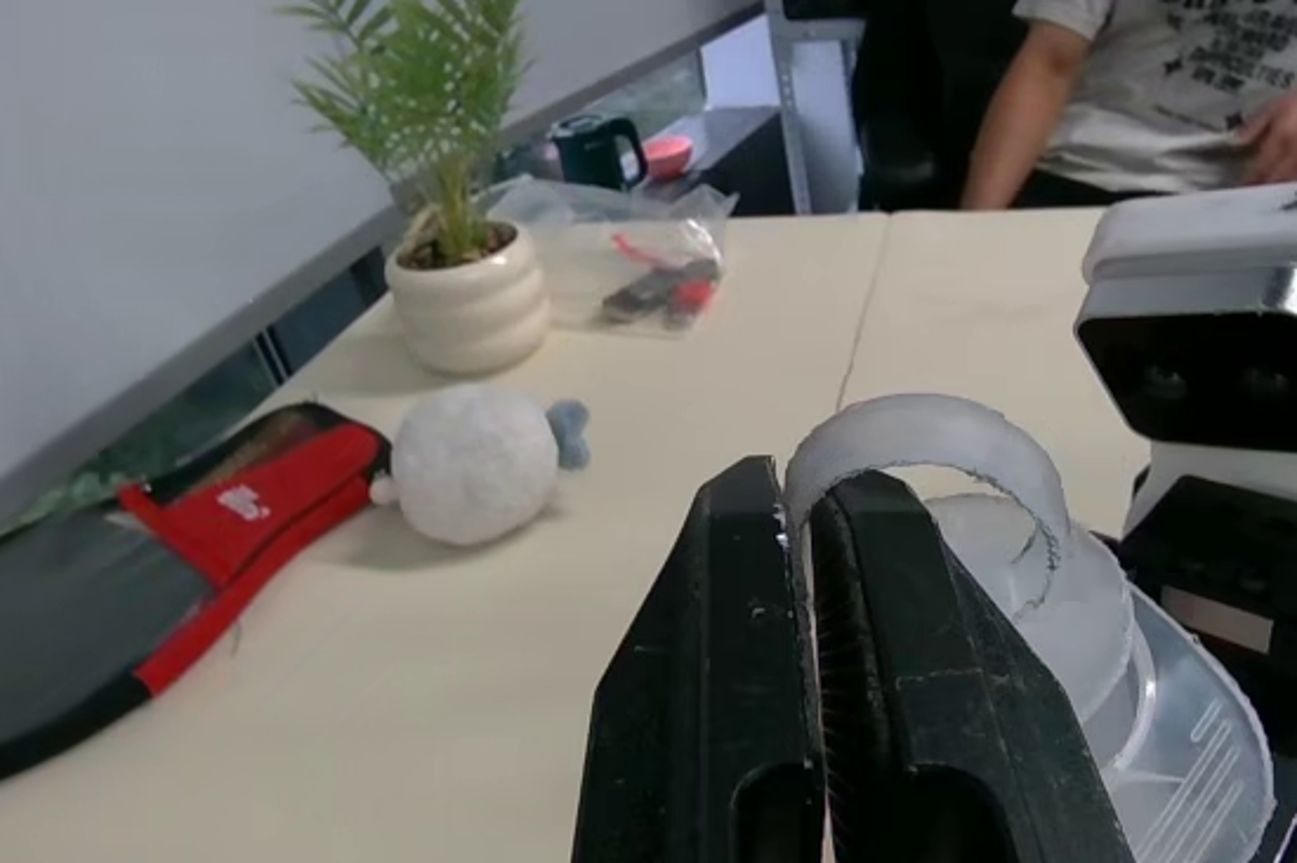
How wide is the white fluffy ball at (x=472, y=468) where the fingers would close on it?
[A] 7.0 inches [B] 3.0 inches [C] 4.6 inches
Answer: B
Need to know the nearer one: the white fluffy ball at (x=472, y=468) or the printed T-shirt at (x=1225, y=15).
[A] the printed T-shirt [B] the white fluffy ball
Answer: B
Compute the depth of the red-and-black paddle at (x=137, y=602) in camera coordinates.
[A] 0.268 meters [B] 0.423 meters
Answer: B
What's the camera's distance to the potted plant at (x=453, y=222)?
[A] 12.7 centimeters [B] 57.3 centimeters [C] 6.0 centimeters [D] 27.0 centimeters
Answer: B
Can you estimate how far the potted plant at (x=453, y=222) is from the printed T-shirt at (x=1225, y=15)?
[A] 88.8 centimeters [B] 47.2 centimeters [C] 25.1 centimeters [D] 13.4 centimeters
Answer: A
